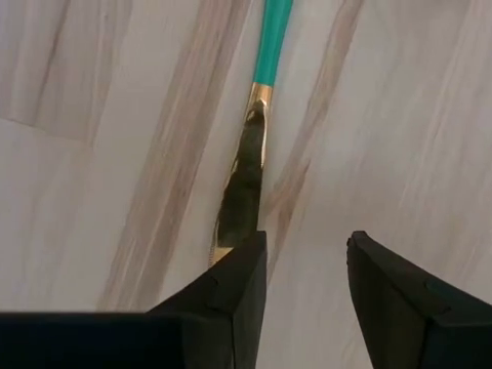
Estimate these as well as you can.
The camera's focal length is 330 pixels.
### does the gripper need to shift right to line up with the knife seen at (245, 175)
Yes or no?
no

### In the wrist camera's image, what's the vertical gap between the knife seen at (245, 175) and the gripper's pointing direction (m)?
0.008 m up

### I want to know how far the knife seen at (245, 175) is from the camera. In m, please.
0.150 m

